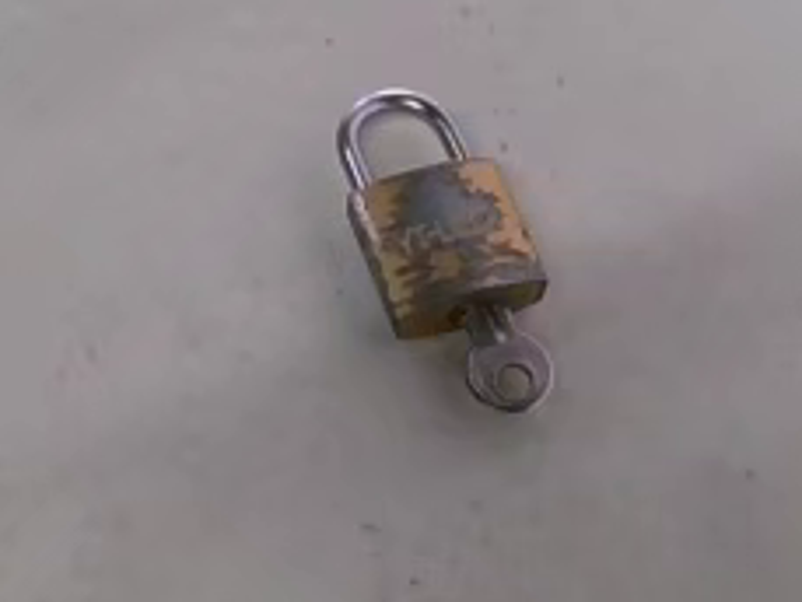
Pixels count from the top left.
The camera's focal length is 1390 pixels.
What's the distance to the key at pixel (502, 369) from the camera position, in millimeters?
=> 200 millimeters
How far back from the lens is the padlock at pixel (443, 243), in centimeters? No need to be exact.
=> 20 centimeters
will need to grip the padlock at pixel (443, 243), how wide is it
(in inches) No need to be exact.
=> 1 inch
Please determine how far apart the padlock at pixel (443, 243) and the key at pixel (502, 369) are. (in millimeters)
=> 21 millimeters
